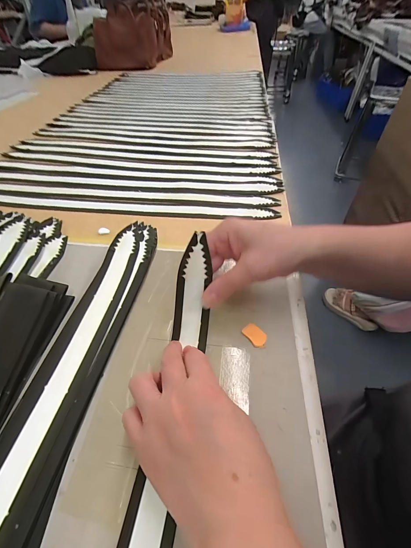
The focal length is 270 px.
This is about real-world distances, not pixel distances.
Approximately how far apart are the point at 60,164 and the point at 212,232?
43.5 centimetres

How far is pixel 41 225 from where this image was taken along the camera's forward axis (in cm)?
39.7

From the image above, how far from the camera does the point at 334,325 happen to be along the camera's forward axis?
0.912 metres

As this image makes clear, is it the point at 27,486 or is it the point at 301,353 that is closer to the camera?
the point at 27,486

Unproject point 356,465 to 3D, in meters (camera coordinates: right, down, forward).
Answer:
(0.169, 0.214, 0.298)

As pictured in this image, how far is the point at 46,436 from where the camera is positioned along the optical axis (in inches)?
7.68

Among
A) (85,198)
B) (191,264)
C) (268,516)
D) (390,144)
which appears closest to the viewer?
(268,516)

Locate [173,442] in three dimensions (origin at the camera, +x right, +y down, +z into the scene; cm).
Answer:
(-2.1, 10.9, 16.9)

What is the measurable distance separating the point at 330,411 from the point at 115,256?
35.2cm

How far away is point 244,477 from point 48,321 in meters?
0.231

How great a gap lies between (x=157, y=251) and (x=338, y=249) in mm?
222

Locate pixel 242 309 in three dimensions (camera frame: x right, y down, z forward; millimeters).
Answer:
(41, 40, 306)

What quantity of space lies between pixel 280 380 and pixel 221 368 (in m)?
0.056

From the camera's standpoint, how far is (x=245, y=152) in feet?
2.018

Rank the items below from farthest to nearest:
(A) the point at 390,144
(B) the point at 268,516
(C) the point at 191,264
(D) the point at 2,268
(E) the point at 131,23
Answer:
(A) the point at 390,144, (E) the point at 131,23, (D) the point at 2,268, (C) the point at 191,264, (B) the point at 268,516

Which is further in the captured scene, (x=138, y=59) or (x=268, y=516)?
(x=138, y=59)

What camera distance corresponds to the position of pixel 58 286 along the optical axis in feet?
0.978

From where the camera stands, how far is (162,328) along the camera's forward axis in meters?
0.289

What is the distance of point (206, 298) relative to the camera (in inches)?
10.59

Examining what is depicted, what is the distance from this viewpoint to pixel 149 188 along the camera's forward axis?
1.614 feet

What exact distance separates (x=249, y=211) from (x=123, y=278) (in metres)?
0.230

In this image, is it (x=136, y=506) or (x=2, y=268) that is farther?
(x=2, y=268)

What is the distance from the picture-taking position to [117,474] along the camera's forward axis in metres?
0.196
